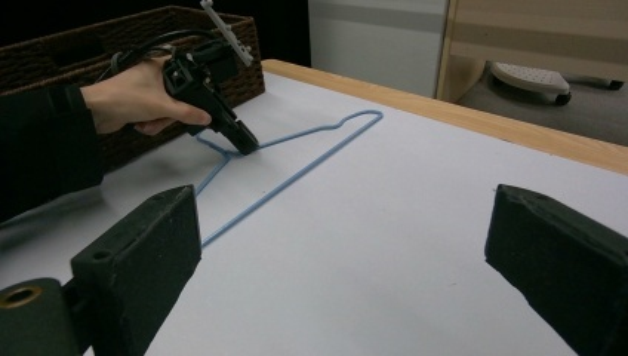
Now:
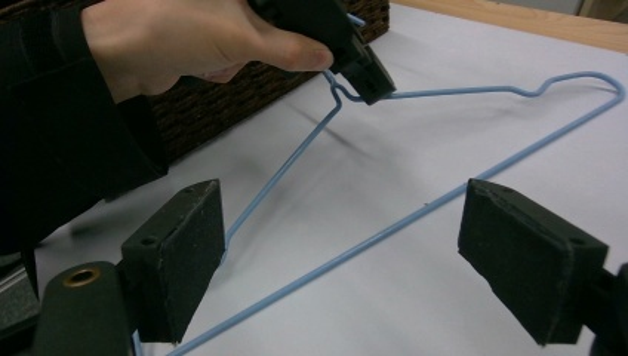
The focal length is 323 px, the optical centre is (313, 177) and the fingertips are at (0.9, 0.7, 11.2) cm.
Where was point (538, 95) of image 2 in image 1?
[338, 127]
